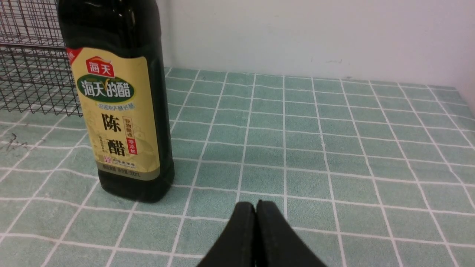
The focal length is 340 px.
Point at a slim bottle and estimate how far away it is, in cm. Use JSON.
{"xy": [111, 32], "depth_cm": 22.1}
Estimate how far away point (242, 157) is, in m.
0.386
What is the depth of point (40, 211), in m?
0.309
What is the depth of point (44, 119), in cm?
42.9
